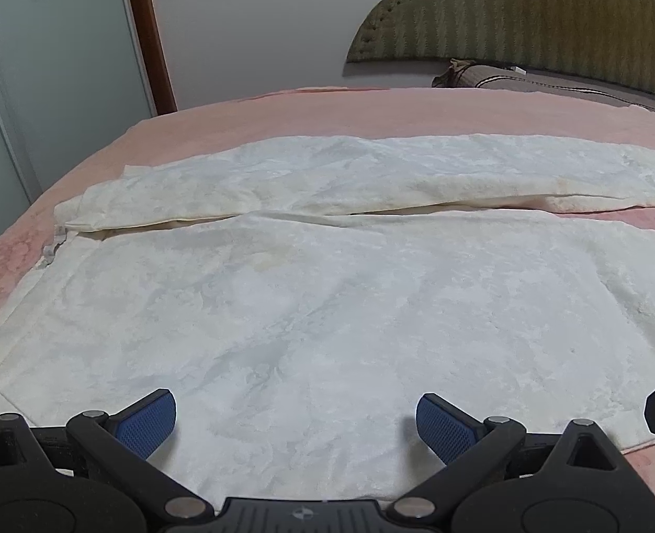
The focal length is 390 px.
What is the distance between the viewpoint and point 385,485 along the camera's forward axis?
4.88 inches

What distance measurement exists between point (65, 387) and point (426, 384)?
0.18m

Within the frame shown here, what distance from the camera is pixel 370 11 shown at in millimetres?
1190

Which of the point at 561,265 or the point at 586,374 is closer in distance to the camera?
the point at 586,374

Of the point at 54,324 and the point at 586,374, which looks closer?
the point at 586,374

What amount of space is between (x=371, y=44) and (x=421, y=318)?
1342 millimetres

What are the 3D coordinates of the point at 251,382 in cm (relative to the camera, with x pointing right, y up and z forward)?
(-3.3, -5.1, 16.4)

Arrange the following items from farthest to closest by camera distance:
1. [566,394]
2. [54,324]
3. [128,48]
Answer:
[128,48] → [54,324] → [566,394]

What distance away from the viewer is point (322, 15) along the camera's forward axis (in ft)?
3.99

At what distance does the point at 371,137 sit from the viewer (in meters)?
0.47

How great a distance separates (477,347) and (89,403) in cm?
19.2

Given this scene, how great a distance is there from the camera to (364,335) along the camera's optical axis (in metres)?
0.19

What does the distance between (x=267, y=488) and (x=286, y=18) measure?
149.4 cm

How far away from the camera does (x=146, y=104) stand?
1.30 m

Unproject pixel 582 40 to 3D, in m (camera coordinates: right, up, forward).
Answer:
(0.993, 0.902, 1.080)

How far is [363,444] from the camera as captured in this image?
138 millimetres

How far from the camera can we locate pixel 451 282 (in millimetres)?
212

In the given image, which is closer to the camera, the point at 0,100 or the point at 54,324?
the point at 54,324

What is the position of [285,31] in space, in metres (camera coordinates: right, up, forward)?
(-0.138, 0.880, 1.258)

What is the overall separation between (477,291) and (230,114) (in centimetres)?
51.6

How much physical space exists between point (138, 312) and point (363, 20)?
1387 mm

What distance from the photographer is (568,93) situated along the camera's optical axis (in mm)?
959

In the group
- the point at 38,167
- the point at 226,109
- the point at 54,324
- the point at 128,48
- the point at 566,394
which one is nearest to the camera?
the point at 566,394
